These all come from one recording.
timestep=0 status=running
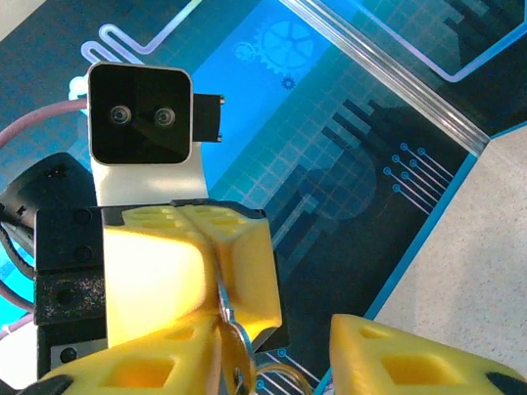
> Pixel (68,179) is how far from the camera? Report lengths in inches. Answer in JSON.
{"answer_in": 8.8}
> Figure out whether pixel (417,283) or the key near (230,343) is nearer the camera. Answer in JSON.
{"answer": "key near (230,343)"}
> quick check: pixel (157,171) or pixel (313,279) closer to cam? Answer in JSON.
{"answer": "pixel (157,171)"}
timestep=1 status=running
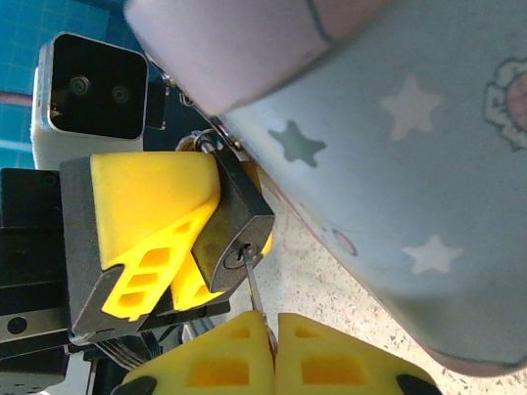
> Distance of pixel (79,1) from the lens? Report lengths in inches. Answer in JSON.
{"answer_in": 27.7}
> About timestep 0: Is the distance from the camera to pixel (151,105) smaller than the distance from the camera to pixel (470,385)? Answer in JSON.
{"answer": false}
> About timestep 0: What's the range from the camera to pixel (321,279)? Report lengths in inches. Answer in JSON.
{"answer_in": 31.6}
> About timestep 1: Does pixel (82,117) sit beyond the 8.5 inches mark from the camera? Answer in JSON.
{"answer": false}
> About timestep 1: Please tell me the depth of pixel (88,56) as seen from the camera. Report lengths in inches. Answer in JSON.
{"answer_in": 6.5}
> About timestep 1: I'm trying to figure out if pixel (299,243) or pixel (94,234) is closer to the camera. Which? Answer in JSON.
{"answer": "pixel (94,234)"}
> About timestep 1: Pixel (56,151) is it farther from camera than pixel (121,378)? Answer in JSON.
{"answer": false}
